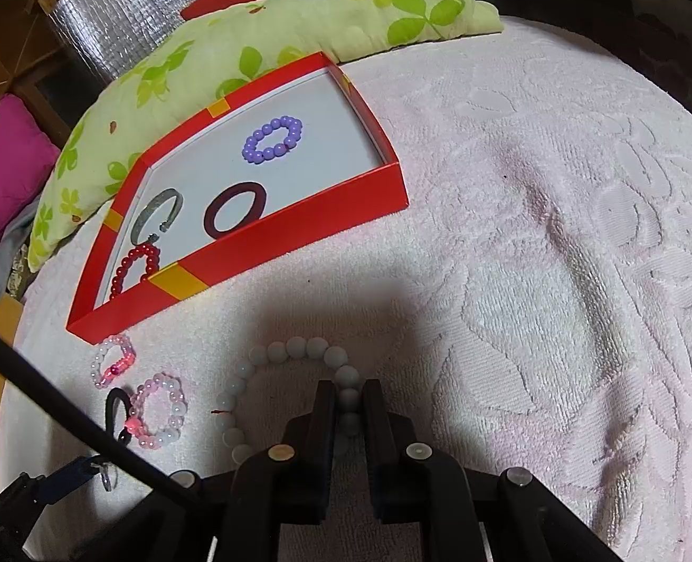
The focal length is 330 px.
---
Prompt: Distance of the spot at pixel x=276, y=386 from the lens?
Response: 13.5 cm.

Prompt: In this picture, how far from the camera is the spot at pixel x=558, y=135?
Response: 16.7 cm.

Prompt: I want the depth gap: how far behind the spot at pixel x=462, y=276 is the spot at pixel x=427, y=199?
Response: 3.3 cm.

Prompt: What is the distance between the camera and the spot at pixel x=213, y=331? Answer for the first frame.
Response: 16.5 cm.

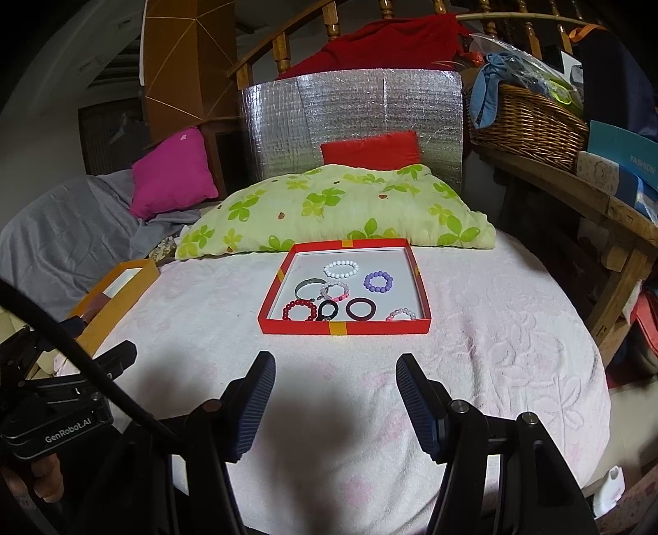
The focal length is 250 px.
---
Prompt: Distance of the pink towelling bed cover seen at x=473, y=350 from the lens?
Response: 32.2 cm.

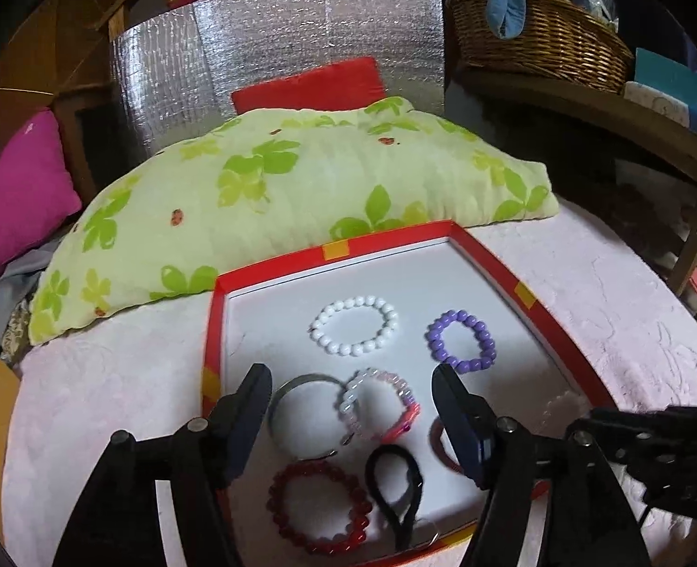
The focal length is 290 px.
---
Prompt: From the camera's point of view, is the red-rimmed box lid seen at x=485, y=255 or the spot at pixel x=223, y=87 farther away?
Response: The spot at pixel x=223, y=87.

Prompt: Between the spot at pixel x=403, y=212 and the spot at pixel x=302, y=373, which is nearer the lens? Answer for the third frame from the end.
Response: The spot at pixel x=302, y=373.

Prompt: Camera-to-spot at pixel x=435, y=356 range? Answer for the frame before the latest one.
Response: 32.6 cm.

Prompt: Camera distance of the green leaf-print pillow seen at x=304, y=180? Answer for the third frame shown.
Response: 28.6 cm.

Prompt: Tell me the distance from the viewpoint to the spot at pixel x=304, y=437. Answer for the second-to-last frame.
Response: 25.5 cm.

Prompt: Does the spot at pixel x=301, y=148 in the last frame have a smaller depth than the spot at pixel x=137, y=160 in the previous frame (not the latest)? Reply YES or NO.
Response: YES.

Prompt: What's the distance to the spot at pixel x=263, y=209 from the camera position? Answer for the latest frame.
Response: 28.2 cm.

